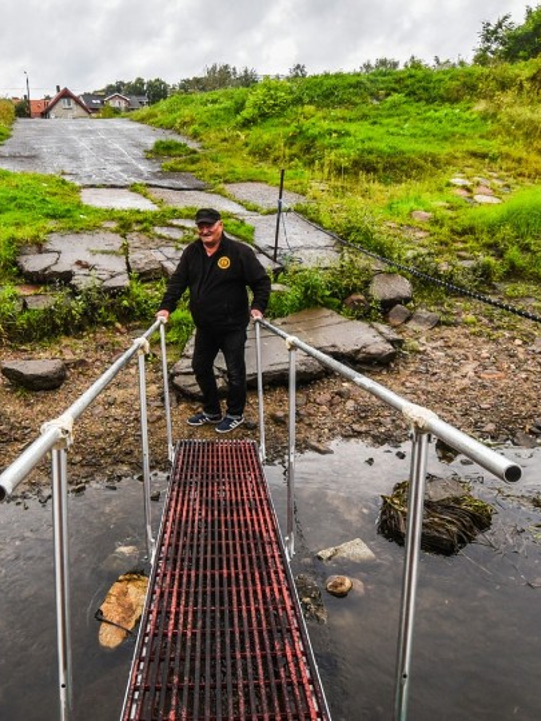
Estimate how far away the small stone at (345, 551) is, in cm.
352.8
